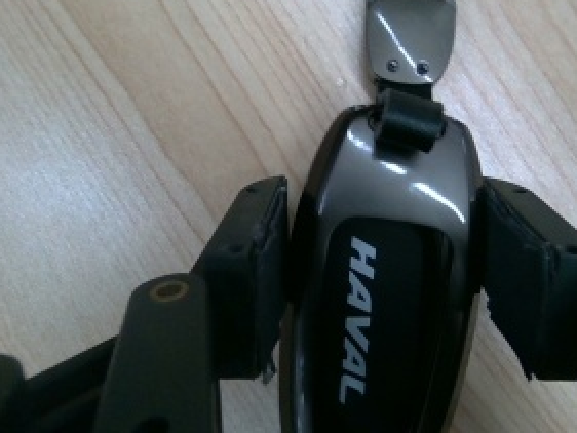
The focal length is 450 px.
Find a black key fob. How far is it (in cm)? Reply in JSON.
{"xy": [382, 284], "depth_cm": 8.0}
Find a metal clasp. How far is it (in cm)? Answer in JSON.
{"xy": [409, 19], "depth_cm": 10.1}
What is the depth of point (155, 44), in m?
0.110
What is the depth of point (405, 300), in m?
0.080
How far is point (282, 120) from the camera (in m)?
0.110
